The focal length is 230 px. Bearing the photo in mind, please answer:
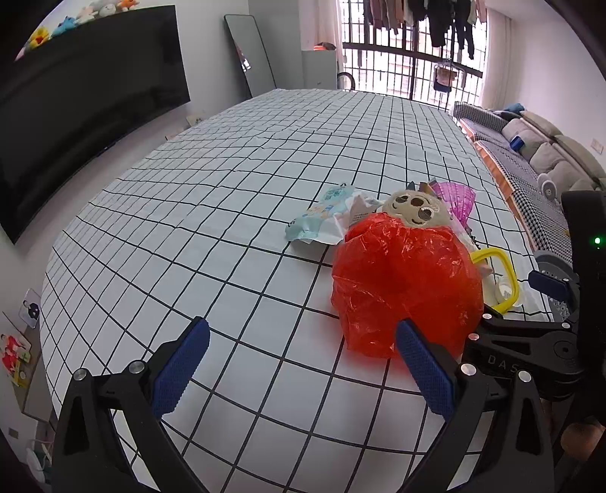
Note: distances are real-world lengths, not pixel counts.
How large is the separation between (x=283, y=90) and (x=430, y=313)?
1.137 m

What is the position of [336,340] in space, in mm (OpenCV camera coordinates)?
(26, 67, 171)

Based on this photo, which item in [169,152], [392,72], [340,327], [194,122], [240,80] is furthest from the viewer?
[392,72]

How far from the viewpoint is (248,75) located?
1580 millimetres

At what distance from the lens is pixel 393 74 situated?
269.8 centimetres

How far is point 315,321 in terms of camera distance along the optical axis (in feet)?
0.600

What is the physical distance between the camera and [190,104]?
1.309m

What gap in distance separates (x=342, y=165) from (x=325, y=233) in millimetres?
197

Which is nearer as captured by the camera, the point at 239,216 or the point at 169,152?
the point at 239,216

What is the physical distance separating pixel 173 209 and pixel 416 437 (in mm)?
382

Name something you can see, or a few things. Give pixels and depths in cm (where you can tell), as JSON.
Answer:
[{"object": "large black TV", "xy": [76, 125]}, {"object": "light blue wrapper", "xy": [326, 220], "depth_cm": 19.8}, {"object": "checked tablecloth", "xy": [227, 235], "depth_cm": 25.4}, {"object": "crumpled red plastic bag", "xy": [405, 280], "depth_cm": 12.3}]

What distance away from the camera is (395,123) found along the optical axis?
20.32 inches

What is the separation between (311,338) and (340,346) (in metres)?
0.023

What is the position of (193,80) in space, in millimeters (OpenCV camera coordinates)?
(-819, -1291, 1233)

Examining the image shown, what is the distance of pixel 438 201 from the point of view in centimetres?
20.5

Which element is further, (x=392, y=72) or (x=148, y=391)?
(x=392, y=72)

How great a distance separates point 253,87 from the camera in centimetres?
169.1

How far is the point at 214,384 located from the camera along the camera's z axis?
14.8 cm
